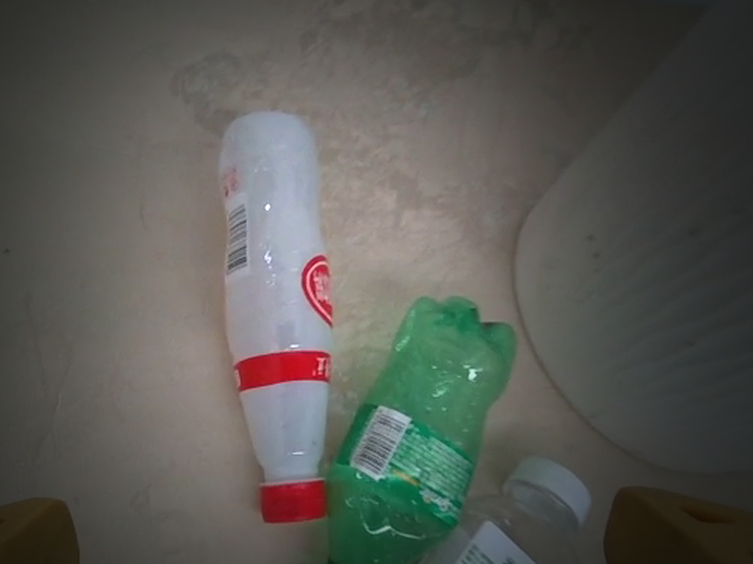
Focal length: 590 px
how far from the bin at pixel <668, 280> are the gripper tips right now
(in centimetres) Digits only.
23.0
